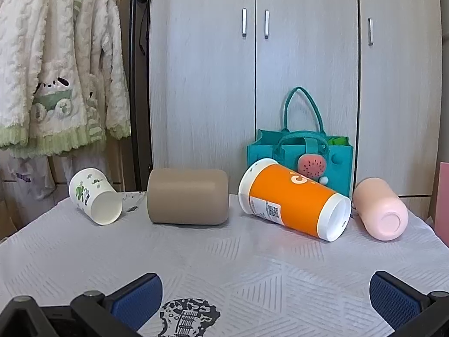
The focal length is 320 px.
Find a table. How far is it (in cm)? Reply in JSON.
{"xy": [260, 272], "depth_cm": 32.6}
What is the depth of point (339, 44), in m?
0.983
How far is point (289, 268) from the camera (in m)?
0.335
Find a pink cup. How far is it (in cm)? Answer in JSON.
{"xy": [381, 207], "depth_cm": 38.8}
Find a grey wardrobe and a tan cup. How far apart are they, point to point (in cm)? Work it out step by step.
Grey wardrobe: pixel (295, 43), depth ≈ 97.3 cm
Tan cup: pixel (188, 196), depth ≈ 40.4 cm
Difference in the image plane ≈ 55.4 cm
Depth difference = 97.3 - 40.4 = 56.9 cm
Distance = √(difference in the image plane² + depth difference²) = √(55.4² + 56.9²) = 79.4 cm
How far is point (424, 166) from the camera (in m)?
1.150
